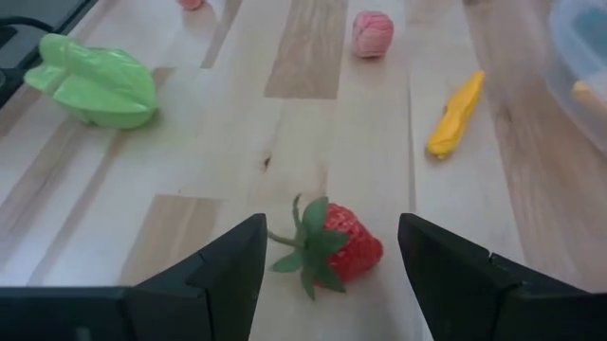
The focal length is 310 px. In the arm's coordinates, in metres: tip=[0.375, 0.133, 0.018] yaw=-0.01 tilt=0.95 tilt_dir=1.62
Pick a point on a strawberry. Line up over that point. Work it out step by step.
Strawberry: pixel (331, 248)
Spot straight below the gripper: (333, 230)
Gap right in the picture: about -0.001 m
Gap up in the picture: about -0.007 m
Picture right, in the arm's axes = (cos(yaw), sin(yaw)) = (cos(-0.01), sin(-0.01)) = (1.000, -0.010)
Picture up, in the arm's axes = (-sin(yaw), cos(yaw)) = (0.010, 1.000)
Move = gap right * picture right + gap up * picture up = -0.001 * (1.000, -0.010) + (-0.007) * (0.010, 1.000) = (-0.001, -0.007) m
Target = tip + move = (0.375, 0.133) + (-0.001, -0.007) = (0.374, 0.126) m
Length of the move = sqrt((-0.001)^2 + (-0.007)^2) = 0.007 m
Already lined up (within 0.02 m)? 0.007 < 0.02, so yes
